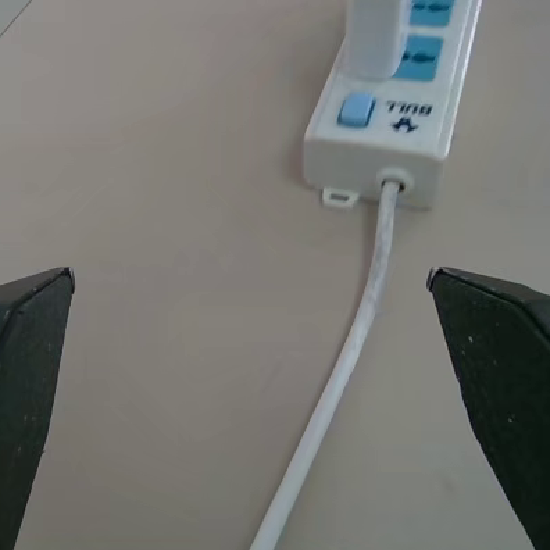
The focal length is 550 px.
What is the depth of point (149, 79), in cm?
32.4
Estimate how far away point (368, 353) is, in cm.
20.3
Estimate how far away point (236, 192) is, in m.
0.262
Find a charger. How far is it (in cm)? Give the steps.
Pixel: (379, 9)
Edges: (347, 0), (409, 10)
Size in the image = √((409 - 347)² + (10 - 0)²) = 63 px
Actual size ≈ 2.6 cm
Depth = focal length · actual size / size in the image = 550 · 2.6 / 63 = 22.7 cm
